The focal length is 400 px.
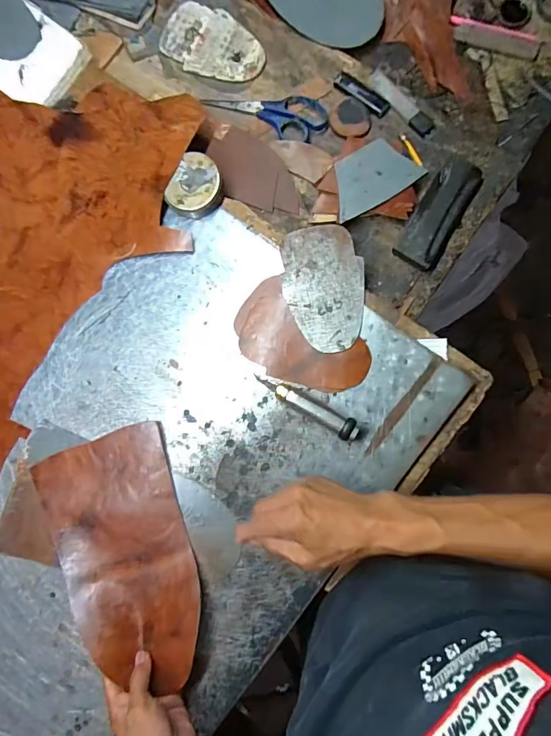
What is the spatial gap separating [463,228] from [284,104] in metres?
0.294

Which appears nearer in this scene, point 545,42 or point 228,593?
point 228,593

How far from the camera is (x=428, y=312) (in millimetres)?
1351

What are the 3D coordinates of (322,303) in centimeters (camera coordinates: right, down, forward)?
(5.8, -8.0, 49.2)

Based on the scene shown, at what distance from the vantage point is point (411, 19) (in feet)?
1.829

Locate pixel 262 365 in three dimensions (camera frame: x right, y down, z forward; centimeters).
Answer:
(-1.5, -0.3, 50.0)

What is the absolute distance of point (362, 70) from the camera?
0.545 meters

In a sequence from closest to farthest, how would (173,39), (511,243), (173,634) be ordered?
(173,634), (173,39), (511,243)

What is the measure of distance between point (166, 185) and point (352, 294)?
0.894ft

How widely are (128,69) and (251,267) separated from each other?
1.185 feet

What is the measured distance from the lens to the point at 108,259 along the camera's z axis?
0.531m

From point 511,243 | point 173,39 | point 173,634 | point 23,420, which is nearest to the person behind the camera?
point 173,634

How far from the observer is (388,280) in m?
0.518

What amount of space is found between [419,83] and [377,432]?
0.491 m

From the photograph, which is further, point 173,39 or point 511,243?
point 511,243

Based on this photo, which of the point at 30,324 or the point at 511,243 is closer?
the point at 30,324

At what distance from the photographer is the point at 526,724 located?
0.170 meters

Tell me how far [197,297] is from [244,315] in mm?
68

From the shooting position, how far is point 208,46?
56.9 cm

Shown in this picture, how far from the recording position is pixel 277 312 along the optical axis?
19.60 inches

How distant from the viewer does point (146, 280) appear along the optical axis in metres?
0.529

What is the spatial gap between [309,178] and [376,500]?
415 mm

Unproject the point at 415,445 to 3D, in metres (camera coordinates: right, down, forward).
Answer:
(0.162, 0.090, 0.460)
